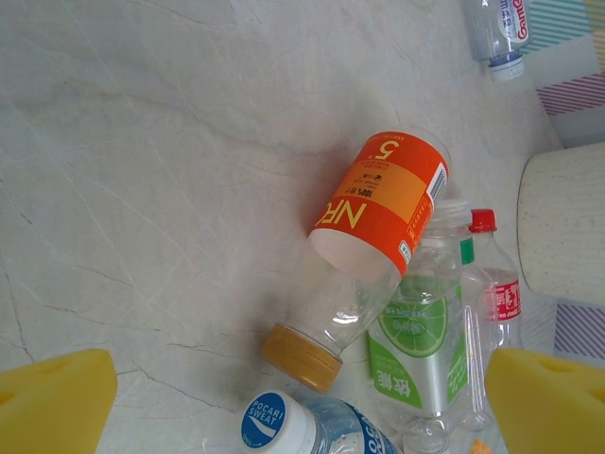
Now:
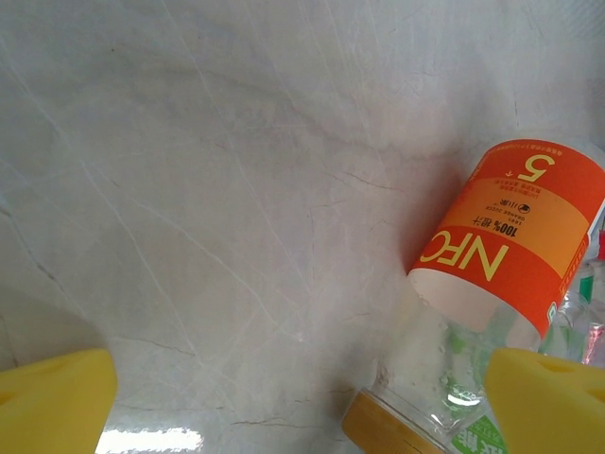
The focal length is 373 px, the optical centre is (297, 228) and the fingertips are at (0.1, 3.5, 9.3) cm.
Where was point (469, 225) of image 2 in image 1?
[343, 194]
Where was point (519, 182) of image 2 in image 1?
[375, 160]
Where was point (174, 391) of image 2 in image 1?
[120, 311]
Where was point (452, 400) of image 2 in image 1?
[341, 322]
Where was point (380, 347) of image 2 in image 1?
[289, 295]
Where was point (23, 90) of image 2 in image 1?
[9, 107]
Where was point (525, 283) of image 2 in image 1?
[378, 227]
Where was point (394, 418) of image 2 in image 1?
[299, 337]
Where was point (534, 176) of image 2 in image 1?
[385, 155]
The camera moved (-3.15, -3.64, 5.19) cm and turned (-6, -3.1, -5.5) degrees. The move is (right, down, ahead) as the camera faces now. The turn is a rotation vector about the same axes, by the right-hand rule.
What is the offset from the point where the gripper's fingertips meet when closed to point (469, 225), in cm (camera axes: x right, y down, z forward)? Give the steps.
Same point in image 1: (343, 194)
Lens distortion: small
Corrected for the turn = (343, 194) rotated by (6, 3.1, 5.5) degrees = (369, 159)
Disparity in x = 369 - 469 = -100 px
Pixels from centre = 369 - 297 = 72 px
Depth = (focal length * move right - pixels from centre * move ahead) / disparity = (373 * (-3.15) - 72 * 5.19) / (-100) = (-1174.95 - 373.68) / (-100) = -1548.63 / (-100) = 15.5 cm
Right of the camera = (x - centre x) * depth / focal length = (469 - 297) * 15.5 / 373 = 7.1 cm
Down from the camera = (y - centre y) * depth / focal length = (225 - 228) * 15.5 / 373 = -0.1 cm
From the fingertips = (right, down, depth) - fingertips = (7.1, -0.1, 15.5) - (0.1, 3.5, 9.3) = (7.0, -3.6, 6.2) cm
Between the fingers? no
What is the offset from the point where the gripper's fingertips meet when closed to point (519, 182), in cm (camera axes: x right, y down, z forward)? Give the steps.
Same point in image 1: (375, 160)
Lens distortion: small
Corrected for the turn = (375, 160) rotated by (6, 3.1, 5.5) degrees = (407, 127)
Disparity in x = 407 - 519 = -112 px
Pixels from centre = 407 - 297 = 110 px
Depth = (focal length * move right - pixels from centre * move ahead) / disparity = (373 * (-3.15) - 110 * 5.19) / (-112) = (-1174.95 - 570.9) / (-112) = -1745.85 / (-112) = 15.6 cm
Right of the camera ~ 9.5 cm
Down from the camera ~ -1.9 cm
From the fingertips = (right, down, depth) - fingertips = (9.5, -1.9, 15.6) - (0.1, 3.5, 9.3) = (9.4, -5.4, 6.3) cm
Between the fingers? no
